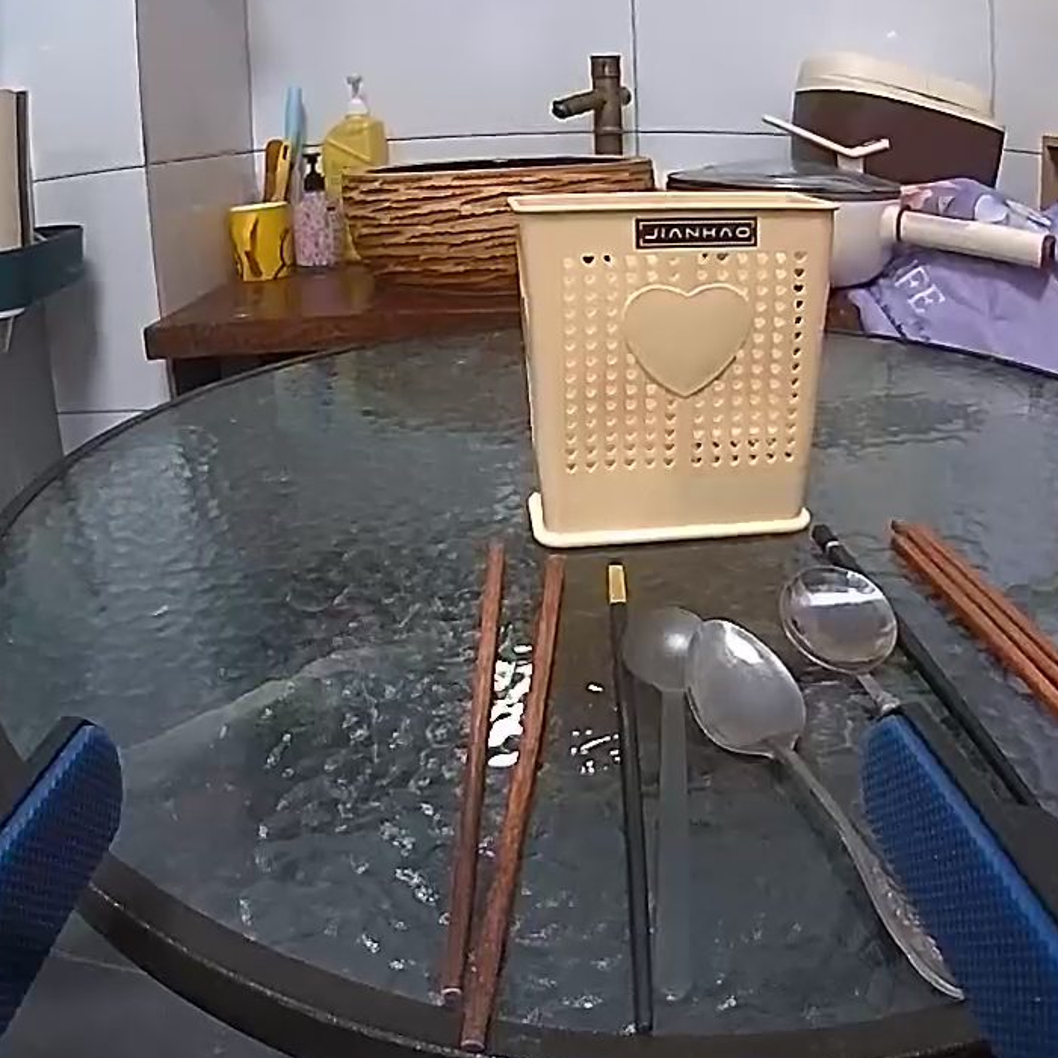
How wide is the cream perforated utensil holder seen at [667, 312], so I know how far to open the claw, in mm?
about 132 millimetres
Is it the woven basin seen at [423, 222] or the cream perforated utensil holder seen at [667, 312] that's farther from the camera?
the woven basin
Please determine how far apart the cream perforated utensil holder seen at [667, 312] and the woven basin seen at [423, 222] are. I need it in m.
about 0.646 metres
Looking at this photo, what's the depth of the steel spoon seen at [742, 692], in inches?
about 11.1 inches
